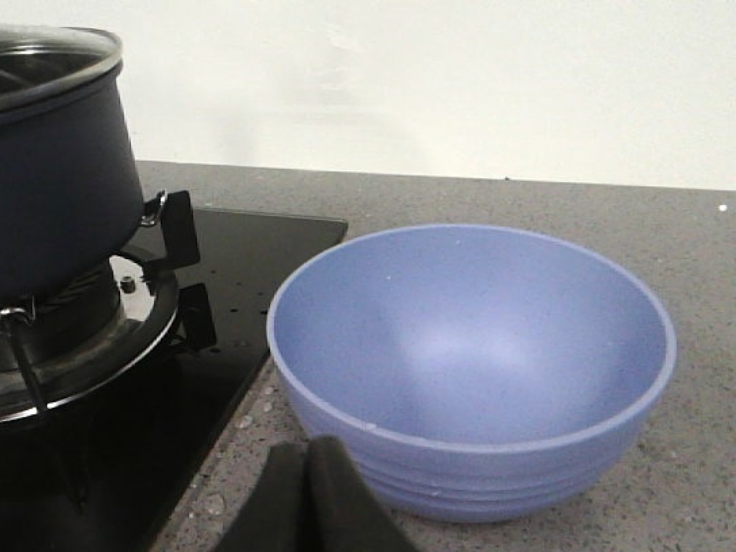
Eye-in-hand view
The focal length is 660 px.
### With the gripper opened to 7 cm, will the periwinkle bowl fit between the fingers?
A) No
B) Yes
A)

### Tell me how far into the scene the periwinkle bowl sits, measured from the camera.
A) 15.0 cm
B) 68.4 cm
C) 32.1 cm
C)

